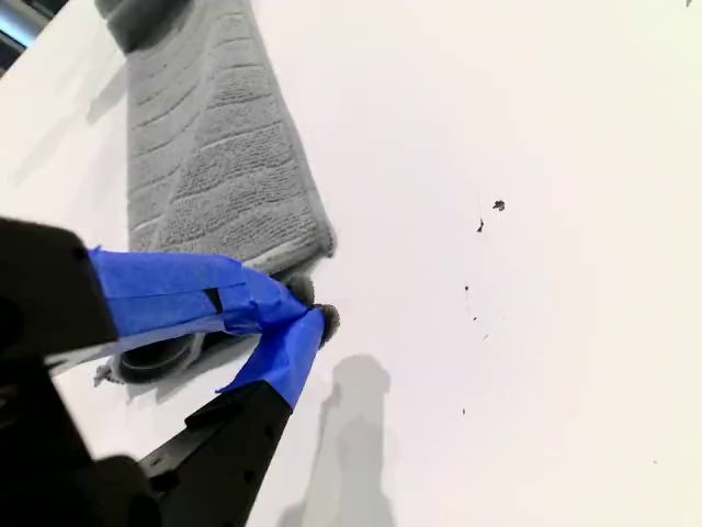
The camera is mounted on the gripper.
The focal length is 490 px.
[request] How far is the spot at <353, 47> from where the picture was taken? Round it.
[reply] 24 centimetres.
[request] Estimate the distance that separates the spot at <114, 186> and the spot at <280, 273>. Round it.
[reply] Estimated: 17 centimetres.
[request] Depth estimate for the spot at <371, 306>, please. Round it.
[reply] Roughly 18 centimetres.
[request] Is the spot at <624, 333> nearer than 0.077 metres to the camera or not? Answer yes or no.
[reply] no
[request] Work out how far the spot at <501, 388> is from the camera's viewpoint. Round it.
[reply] Maybe 14 centimetres.
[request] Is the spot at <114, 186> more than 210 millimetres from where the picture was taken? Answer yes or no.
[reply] yes
